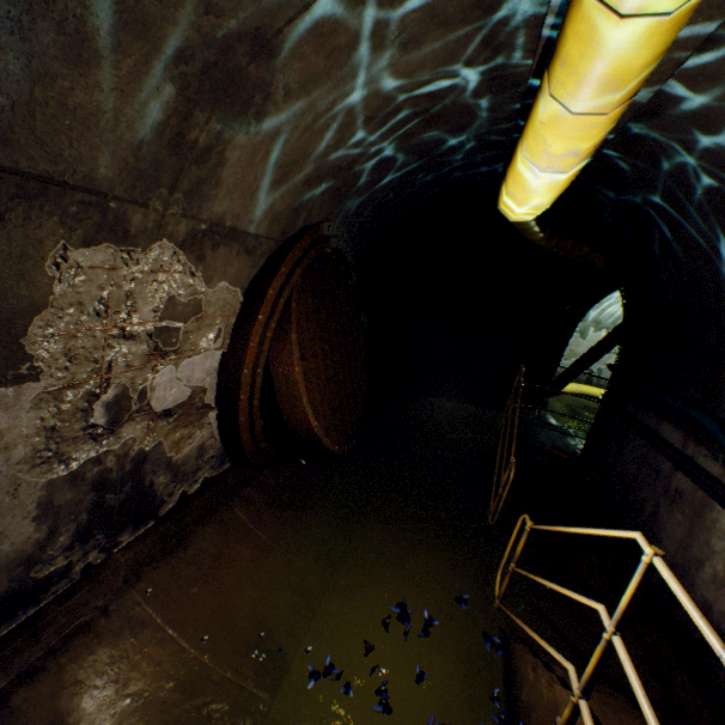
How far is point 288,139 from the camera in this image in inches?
106

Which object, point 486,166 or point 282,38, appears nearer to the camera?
point 282,38

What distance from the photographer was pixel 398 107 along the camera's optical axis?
10.1ft

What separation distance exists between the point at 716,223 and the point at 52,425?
17.1 feet

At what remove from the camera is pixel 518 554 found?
3819mm

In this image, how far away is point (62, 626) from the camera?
2.50 metres

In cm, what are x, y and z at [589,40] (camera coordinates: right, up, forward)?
(87, 123, 146)

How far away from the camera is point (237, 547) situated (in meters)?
3.79

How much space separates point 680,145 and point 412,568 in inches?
189

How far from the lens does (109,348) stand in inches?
90.4

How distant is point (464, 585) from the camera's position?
4.42 m

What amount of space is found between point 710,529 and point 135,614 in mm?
4822

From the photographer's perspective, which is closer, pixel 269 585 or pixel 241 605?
pixel 241 605

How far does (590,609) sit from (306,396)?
3.78 metres

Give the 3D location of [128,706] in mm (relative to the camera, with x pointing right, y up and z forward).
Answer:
(-1480, -2176, 2434)

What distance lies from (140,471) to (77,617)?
98 cm

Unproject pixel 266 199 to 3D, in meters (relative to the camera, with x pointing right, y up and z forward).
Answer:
(-0.76, 1.29, 3.03)

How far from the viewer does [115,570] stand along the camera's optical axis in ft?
9.25

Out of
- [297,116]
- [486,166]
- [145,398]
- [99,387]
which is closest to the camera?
[99,387]

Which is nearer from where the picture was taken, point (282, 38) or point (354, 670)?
point (282, 38)

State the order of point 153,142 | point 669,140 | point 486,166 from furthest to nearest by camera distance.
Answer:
point 486,166
point 669,140
point 153,142

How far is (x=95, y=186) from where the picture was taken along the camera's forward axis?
182 centimetres

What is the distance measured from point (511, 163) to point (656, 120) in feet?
4.65
